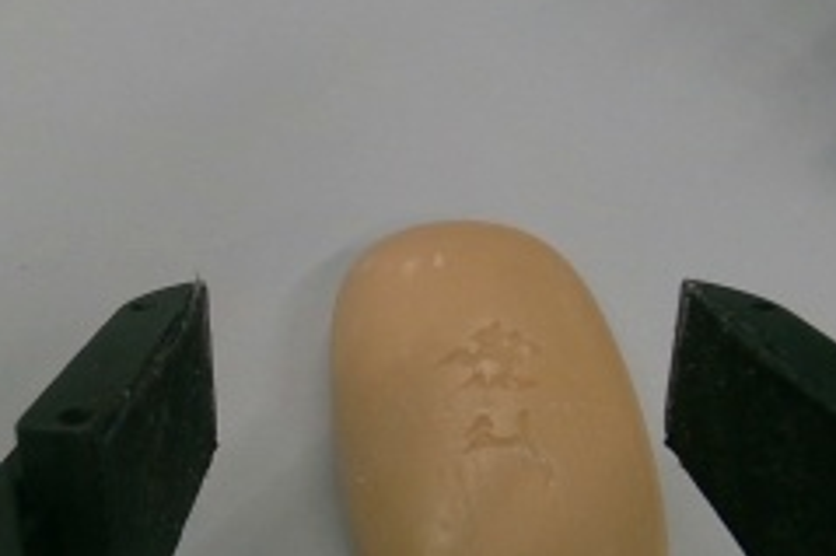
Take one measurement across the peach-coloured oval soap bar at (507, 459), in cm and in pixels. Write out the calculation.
Physical size ≈ 5.4 cm
Edges: (342, 487), (645, 437)
Size in pixels = √((645 - 342)² + (487 - 437)²) = 307 px
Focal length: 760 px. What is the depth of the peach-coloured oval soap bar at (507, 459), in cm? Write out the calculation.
Distance = focal length · physical size / size in pixels = 760 · 5.4 / 307 = 13.4 cm
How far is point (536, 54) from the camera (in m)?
0.215
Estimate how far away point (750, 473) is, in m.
0.082
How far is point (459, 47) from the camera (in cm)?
21.3
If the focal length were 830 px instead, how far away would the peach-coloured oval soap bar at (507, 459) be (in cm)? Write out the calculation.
Distance = focal length · physical size / size in pixels = 830 · 5.4 / 307 = 14.6 cm
